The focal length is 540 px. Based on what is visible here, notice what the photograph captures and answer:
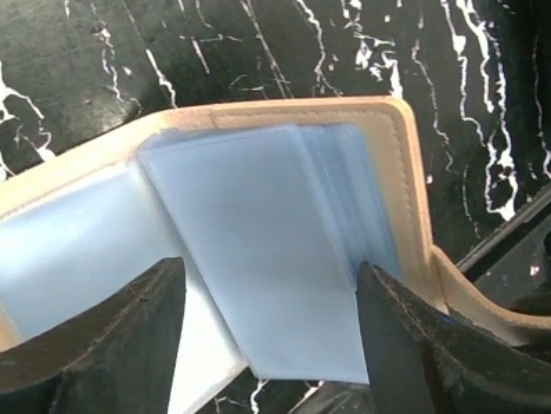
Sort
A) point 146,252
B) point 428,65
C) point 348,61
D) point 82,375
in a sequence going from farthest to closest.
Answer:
1. point 428,65
2. point 348,61
3. point 146,252
4. point 82,375

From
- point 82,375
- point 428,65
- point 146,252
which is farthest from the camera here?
point 428,65

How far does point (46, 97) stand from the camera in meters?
0.15

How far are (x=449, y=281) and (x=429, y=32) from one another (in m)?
0.13

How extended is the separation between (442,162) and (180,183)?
13.5cm

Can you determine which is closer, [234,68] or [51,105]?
[51,105]

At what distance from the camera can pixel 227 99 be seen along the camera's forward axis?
0.18 meters

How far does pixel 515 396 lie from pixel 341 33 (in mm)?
166

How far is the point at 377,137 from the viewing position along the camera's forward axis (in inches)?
4.95

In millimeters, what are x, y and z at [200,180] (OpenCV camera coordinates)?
(-21, -7, 154)

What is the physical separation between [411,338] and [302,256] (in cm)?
6.2

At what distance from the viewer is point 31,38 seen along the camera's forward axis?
0.478 feet

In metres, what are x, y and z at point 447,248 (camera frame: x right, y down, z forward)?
(0.083, 0.020, 0.262)

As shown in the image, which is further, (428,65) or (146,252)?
(428,65)

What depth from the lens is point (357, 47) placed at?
0.670 feet

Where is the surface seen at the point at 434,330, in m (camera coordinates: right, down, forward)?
(0.028, 0.021, 0.094)

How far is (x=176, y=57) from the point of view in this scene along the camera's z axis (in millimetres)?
168

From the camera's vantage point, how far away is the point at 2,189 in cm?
14.9

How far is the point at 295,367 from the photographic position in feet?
0.60

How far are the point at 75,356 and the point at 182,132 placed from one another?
9.1 centimetres

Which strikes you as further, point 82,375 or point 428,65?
point 428,65

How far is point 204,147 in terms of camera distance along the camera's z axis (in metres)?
0.15

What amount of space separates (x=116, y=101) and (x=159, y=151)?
2.1cm
